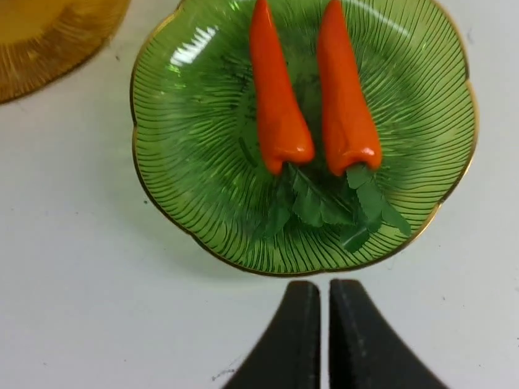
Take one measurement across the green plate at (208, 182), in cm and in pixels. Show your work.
Real span ~ 24.6 cm
Edge pixels: (134, 131), (472, 92)
Span in the image = sqrt((472 - 134)**2 + (131 - 92)**2) = 340 px
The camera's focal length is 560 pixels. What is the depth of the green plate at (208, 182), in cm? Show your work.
Depth = focal length * real span / span in the image = 560 * 24.6 / 340 = 40.5 cm
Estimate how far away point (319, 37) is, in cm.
44.0
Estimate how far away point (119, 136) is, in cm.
45.0
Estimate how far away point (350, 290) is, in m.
0.110
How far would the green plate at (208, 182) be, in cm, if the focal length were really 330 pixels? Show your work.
Depth = focal length * real span / span in the image = 330 * 24.6 / 340 = 23.9 cm
